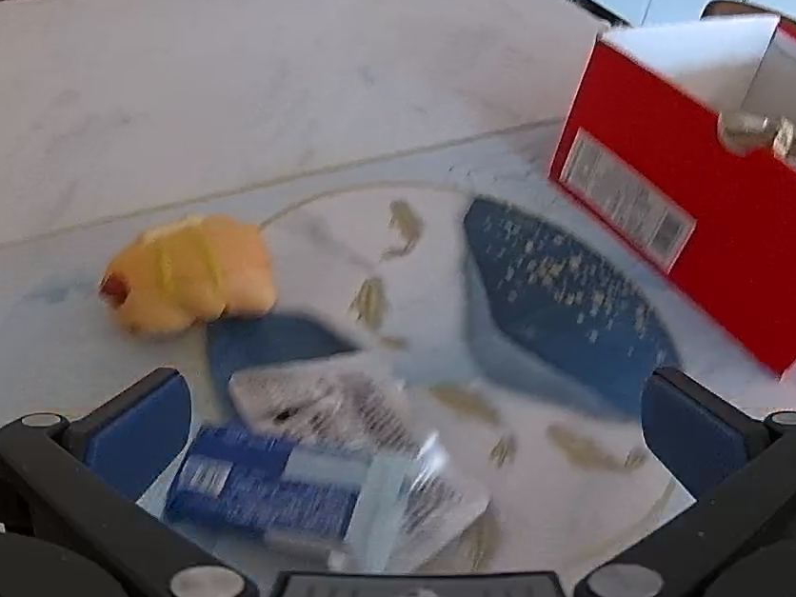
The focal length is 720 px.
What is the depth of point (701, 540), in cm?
6.6
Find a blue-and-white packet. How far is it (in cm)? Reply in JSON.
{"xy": [262, 488], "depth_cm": 23.7}
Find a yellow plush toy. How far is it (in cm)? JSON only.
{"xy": [192, 274], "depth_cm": 28.9}
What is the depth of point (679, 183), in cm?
39.4
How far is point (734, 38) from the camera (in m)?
0.530
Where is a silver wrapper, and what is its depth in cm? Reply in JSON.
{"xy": [321, 393], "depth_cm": 28.6}
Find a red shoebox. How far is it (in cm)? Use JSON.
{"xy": [710, 218], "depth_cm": 38.2}
